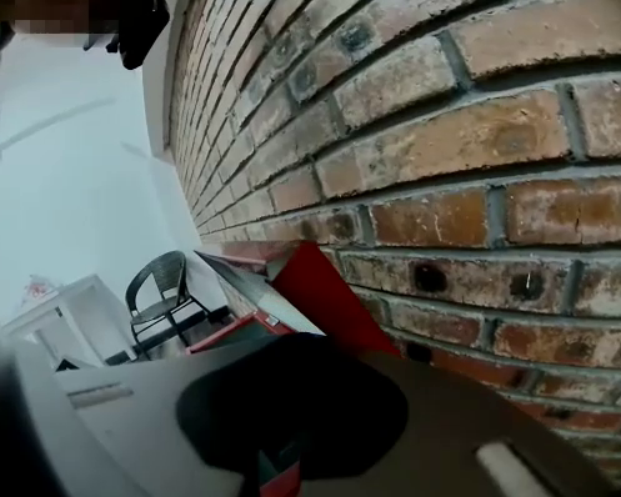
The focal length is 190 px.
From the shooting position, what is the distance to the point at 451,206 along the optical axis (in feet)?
0.434

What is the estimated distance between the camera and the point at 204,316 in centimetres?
146.6

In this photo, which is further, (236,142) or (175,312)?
(175,312)

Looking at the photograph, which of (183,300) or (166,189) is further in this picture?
(166,189)

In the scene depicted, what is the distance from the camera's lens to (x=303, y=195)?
0.261 metres

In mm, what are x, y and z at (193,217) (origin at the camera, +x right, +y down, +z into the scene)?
(-854, -220, 1217)

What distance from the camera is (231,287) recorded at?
1.040 meters

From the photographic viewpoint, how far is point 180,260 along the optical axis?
3.800 feet

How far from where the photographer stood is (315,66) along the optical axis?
0.157m

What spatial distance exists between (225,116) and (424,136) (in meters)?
0.402

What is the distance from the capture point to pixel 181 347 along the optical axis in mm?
1150

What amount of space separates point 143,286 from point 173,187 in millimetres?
793

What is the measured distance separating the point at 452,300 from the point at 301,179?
229 millimetres

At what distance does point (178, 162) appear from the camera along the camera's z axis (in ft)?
3.333

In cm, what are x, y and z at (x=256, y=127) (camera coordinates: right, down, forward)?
(-8.9, -20.3, 27.5)

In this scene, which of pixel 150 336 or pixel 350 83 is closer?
pixel 350 83

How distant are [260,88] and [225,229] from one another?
19.62 inches

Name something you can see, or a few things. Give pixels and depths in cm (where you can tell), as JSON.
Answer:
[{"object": "black chair", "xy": [164, 291], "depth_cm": 117.0}, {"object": "white table", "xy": [68, 305]}]
